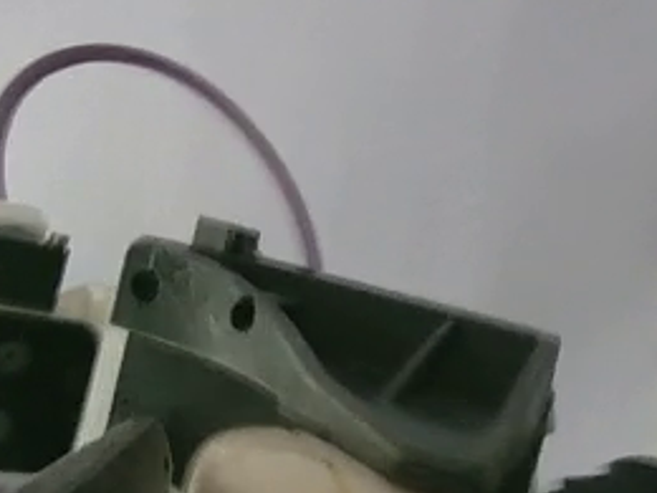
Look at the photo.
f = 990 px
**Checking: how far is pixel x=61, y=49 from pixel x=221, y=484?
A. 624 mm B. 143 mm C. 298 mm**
A.

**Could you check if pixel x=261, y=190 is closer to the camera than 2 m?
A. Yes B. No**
A.

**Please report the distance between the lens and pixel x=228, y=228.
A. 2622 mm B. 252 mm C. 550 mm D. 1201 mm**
B.

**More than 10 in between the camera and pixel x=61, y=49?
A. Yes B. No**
A.

